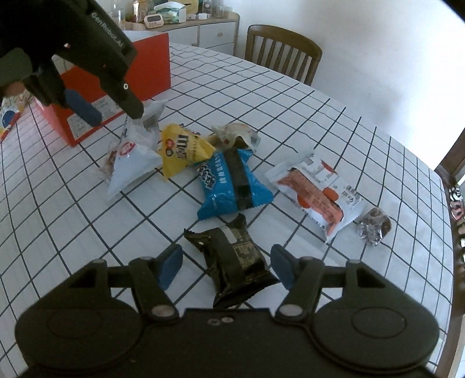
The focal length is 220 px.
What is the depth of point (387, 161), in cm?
27.7
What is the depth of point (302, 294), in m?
0.064
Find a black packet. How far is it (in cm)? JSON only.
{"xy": [232, 261], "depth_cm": 14.1}
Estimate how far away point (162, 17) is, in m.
0.593
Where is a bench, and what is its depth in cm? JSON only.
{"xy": [334, 122], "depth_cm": 31.7}
